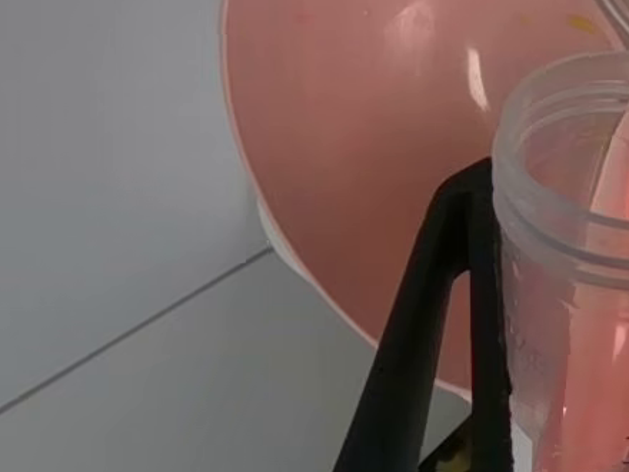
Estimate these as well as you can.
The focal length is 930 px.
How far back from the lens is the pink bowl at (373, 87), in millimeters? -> 300 millimeters
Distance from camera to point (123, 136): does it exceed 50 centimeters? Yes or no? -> no
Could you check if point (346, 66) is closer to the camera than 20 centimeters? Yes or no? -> no
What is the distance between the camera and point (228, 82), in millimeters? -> 287 millimeters
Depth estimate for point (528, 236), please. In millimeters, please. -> 100 millimeters
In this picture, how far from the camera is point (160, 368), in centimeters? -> 47.0 centimeters
